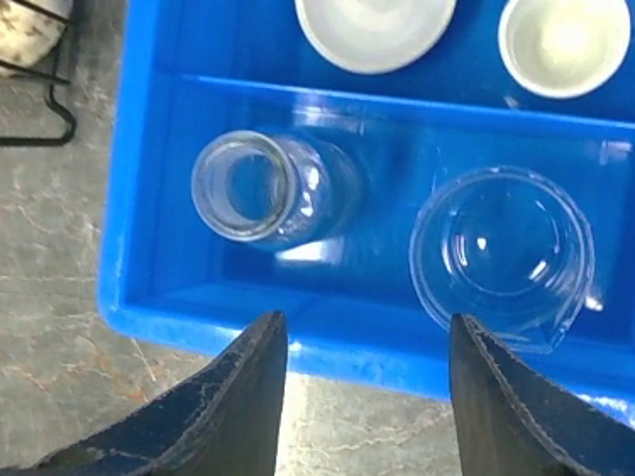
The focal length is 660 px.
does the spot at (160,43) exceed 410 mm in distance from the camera no
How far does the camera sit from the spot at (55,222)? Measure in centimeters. approx. 33.4 cm
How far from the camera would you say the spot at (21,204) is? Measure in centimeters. approx. 33.9 cm
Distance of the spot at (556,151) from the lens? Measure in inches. approx. 10.4 in
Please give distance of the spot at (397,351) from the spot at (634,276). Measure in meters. approx. 0.112 m
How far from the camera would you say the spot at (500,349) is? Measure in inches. approx. 4.5 in
